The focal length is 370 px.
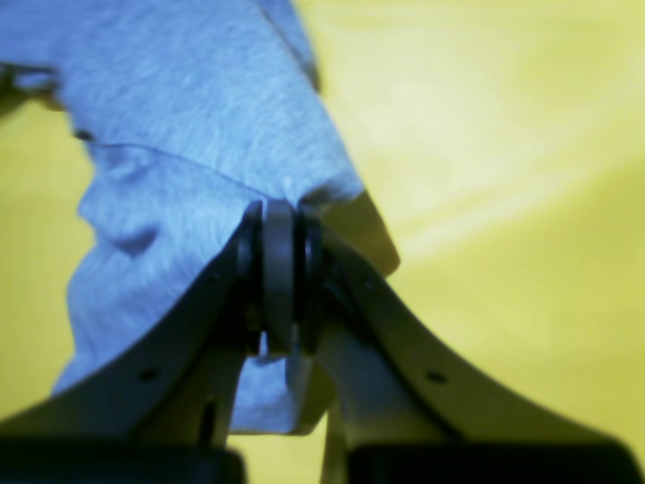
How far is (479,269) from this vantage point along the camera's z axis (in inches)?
6.60

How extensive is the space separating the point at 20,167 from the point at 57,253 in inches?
3.92

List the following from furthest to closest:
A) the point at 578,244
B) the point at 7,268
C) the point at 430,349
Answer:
the point at 7,268, the point at 578,244, the point at 430,349

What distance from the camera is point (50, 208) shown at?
0.240m

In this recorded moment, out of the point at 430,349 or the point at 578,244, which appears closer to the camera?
the point at 430,349

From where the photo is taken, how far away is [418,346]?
0.223ft

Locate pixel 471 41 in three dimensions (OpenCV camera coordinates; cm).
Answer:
(8.2, -11.2, 21.5)

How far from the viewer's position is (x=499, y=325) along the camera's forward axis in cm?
15.8

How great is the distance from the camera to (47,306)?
21.0cm

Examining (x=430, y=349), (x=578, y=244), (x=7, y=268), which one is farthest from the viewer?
(x=7, y=268)

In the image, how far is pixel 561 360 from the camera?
15.0cm

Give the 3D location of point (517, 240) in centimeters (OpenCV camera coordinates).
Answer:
(8.4, 0.0, 16.9)

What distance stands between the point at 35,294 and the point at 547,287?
0.915 ft

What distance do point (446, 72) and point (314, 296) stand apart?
0.573ft

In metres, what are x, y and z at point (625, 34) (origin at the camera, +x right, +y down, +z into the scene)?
(0.149, -0.103, 0.196)

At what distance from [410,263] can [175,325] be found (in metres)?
0.126

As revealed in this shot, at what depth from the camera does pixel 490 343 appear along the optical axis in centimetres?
15.6

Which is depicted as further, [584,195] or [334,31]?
[334,31]

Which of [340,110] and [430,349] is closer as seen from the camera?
[430,349]

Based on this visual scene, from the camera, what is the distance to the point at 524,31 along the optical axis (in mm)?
210

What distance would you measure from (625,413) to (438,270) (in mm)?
81

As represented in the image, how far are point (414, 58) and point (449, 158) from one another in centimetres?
7.2

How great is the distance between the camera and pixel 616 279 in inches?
6.17
